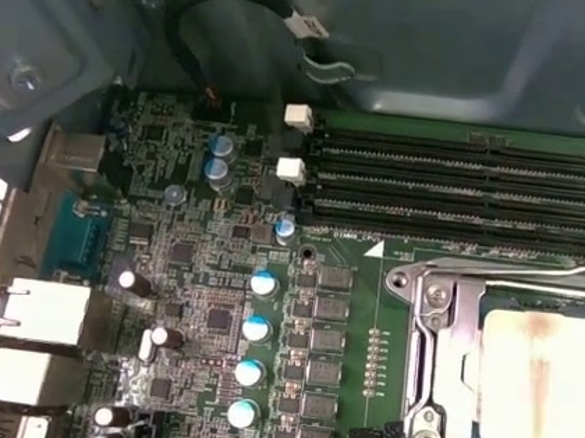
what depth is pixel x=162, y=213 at I'd estimate 20.0 cm.
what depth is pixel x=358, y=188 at I'd estimate 19.3 cm.
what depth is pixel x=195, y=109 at I'd estimate 21.2 cm.
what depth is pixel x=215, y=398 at I'd estimate 17.8 cm.
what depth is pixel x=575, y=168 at I'd estimate 19.0 cm.
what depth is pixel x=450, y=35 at I'd estimate 16.3 cm.
